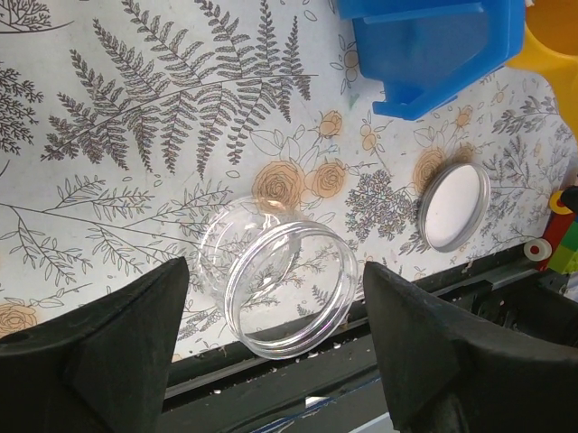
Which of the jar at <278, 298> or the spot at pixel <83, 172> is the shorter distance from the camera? the spot at pixel <83, 172>
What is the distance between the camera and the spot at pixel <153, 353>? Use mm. about 108 mm
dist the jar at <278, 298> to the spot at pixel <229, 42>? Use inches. about 7.1 in
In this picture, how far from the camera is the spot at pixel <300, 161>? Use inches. about 10.4 in
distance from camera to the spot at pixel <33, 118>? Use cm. about 18.0 cm
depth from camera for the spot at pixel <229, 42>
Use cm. about 21.5 cm
